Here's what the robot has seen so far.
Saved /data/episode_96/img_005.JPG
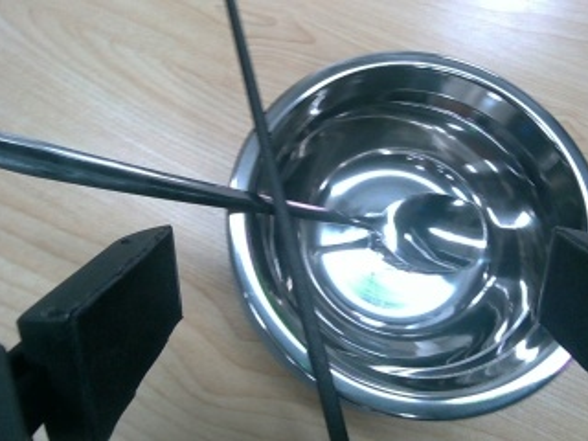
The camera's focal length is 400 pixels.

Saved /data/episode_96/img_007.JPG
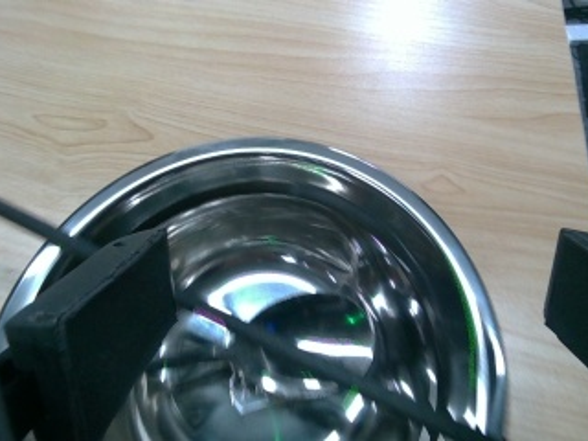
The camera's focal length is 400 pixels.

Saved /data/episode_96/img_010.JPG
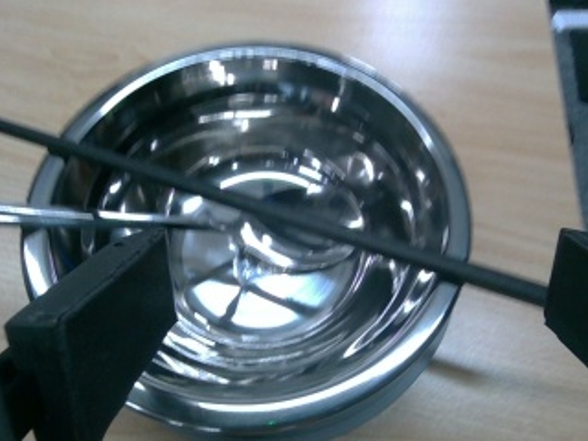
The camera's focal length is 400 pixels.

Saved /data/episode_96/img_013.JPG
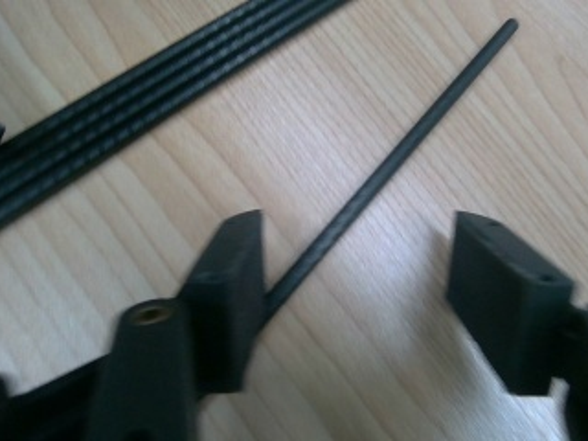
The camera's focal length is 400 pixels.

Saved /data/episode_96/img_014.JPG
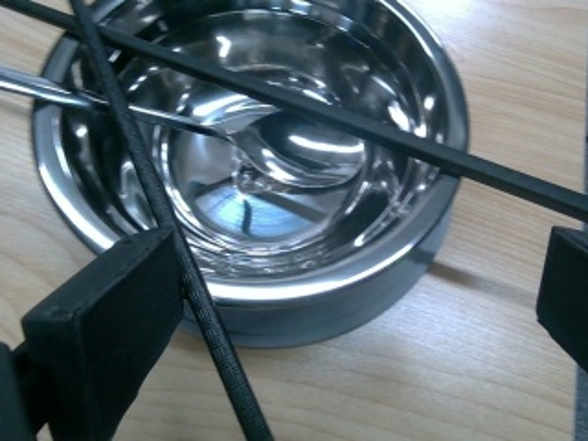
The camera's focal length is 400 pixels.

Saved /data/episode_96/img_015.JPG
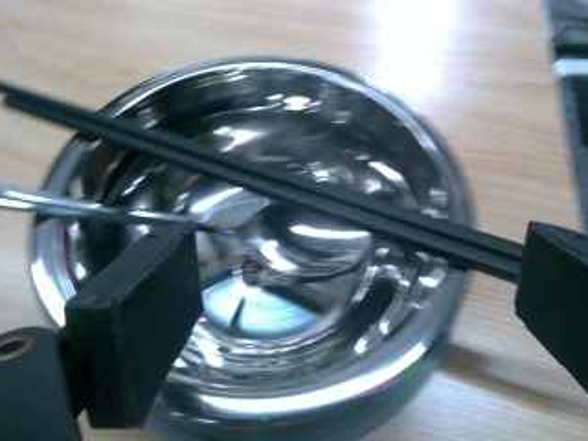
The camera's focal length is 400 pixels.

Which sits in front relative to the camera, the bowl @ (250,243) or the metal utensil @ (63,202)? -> It looks like the metal utensil is nearer.
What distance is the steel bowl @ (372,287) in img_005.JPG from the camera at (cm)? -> About 17.5 cm.
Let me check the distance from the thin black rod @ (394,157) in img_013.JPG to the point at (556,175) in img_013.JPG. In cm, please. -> Around 4.8 cm.
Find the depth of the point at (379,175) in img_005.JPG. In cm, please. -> About 18.4 cm.
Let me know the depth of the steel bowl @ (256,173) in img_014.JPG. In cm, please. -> The camera is 16.5 cm from the steel bowl @ (256,173) in img_014.JPG.
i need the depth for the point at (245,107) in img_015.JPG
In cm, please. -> Somewhere near 17.2 cm.
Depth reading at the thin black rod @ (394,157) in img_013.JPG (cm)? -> Roughly 11.5 cm from the viewpoint.
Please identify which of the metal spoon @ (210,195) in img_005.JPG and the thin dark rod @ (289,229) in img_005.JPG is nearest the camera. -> I'd say the metal spoon.
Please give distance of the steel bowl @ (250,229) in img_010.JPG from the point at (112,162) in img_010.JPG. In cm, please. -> 5.3 cm or so.
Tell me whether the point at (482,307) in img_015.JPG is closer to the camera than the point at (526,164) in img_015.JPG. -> yes
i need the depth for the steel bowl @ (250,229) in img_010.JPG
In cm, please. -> Looks like 15.9 cm.
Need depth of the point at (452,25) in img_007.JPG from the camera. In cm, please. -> 25.1 cm or so.
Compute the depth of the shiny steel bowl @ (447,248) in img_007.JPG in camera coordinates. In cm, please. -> The camera is 12.1 cm from the shiny steel bowl @ (447,248) in img_007.JPG.
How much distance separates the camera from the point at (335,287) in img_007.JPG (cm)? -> Around 15.2 cm.
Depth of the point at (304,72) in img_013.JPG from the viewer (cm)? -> 12.5 cm.
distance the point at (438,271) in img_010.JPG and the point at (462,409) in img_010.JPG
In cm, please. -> Around 6.4 cm.
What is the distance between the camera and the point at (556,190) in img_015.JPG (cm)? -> Around 19.7 cm.
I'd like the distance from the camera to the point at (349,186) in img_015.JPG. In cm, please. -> Maybe 17.2 cm.
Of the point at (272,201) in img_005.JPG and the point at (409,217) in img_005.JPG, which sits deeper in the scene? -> That would be the point at (409,217) in img_005.JPG.
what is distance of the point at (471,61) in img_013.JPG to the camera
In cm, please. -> It's roughly 12.1 cm from the lens.
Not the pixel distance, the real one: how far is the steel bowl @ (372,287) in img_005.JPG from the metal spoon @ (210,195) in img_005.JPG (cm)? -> Just about 8.4 cm.
